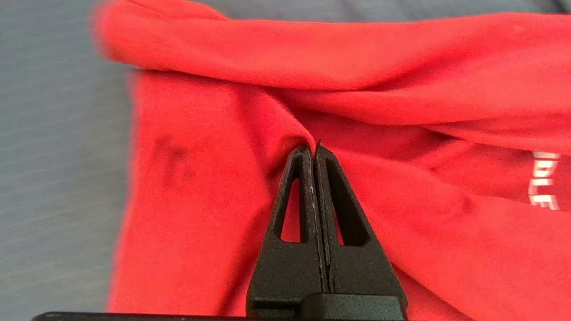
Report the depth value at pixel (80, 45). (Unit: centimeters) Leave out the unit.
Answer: 15.0
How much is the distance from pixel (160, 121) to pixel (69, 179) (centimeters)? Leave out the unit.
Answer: 5.9
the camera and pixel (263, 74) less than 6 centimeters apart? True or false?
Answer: false
